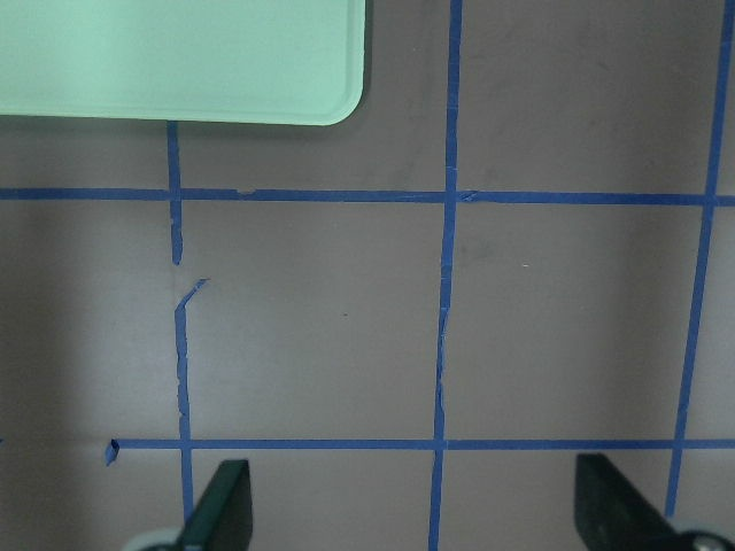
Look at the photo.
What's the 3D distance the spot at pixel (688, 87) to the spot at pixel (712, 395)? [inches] Approx. 11.5in.
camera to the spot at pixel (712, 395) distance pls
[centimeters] Approx. 51.9cm.
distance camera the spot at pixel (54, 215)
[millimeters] Approx. 472mm.
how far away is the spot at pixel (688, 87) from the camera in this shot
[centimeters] Approx. 46.2cm.
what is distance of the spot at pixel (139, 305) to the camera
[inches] Approx. 19.3in.
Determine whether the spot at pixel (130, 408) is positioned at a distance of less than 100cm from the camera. Yes.
